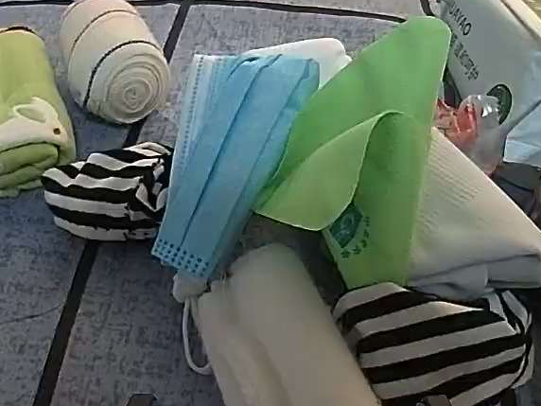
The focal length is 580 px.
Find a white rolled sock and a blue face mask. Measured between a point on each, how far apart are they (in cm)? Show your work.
White rolled sock: at (113, 59), depth: about 24.3 cm
Blue face mask: at (231, 147), depth: about 19.2 cm
Offset across the image: about 7.9 cm
Depth offset = 24.3 - 19.2 = 5.1 cm
Total distance = sqrt(offset across the image^2 + depth offset^2) = sqrt(7.9^2 + 5.1^2) = 9.4 cm
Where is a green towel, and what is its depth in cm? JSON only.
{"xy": [8, 98], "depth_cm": 23.8}
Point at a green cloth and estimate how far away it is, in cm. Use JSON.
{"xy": [361, 164], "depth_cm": 17.4}
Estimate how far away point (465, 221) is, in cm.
18.7
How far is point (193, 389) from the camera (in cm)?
19.3
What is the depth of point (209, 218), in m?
0.190
